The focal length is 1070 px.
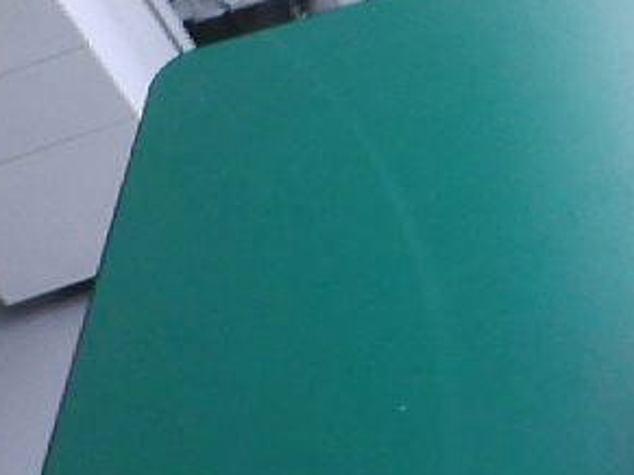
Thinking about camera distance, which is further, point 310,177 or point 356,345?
point 310,177

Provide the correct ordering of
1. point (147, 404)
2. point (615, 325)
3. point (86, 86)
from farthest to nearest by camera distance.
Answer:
point (86, 86) → point (147, 404) → point (615, 325)

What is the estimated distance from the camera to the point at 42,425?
5.726 ft

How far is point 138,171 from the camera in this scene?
0.660 m

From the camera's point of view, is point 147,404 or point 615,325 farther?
point 147,404

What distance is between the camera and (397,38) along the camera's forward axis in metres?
0.652

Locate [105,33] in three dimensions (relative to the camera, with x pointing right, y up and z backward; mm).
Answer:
(-313, 306, -1696)

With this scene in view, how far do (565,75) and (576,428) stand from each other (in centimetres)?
22.6

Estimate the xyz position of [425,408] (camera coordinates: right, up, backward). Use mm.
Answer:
(46, -72, -450)

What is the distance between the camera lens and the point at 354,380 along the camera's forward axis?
477mm

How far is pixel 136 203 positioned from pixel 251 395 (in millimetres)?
182

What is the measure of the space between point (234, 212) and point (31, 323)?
1.426 metres

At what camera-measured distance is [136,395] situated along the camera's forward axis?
52.6cm

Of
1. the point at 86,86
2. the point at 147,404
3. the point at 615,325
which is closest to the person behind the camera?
the point at 615,325

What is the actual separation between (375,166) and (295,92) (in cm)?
10.1

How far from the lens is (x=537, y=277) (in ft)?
1.558

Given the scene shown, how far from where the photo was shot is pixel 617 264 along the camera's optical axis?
461 mm

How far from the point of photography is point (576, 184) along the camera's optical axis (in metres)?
0.505

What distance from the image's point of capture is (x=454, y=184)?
54.1 cm

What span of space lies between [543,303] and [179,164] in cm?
26.6

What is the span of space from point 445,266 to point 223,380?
0.381 ft

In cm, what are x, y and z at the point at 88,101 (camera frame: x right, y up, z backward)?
(-33.8, 20.3, -168.6)

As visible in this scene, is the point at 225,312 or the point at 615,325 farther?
the point at 225,312
